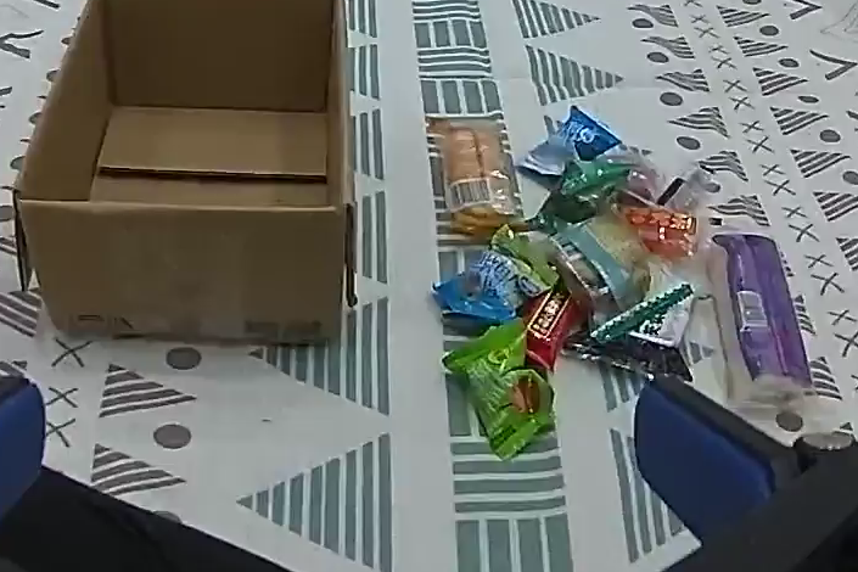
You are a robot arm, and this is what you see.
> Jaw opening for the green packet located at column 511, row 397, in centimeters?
3.6cm
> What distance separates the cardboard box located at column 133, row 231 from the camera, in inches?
15.2in
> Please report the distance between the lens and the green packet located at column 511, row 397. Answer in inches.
16.4in
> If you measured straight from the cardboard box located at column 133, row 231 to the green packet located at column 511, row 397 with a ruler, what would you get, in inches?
7.5in
